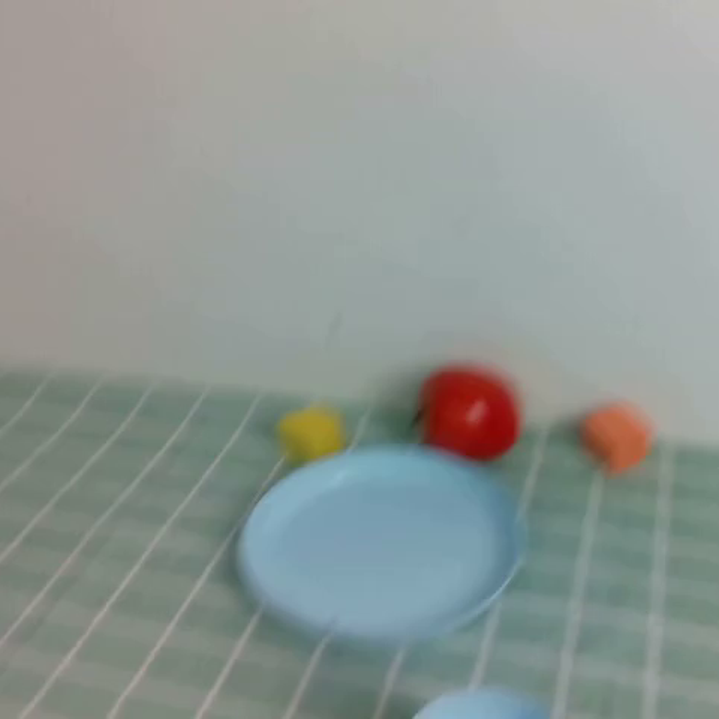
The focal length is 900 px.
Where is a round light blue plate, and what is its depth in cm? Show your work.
Pixel: (385, 542)
Endpoints: (238, 544), (523, 544)
Apparent span = 523 - 238 = 285 px
Actual span ≈ 19.1 cm
Distance from the camera = focal length * actual span / apparent span = 900 * 19.1 / 285 = 60.3 cm
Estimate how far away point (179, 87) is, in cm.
64.2
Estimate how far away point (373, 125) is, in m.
0.625
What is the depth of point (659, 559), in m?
0.610
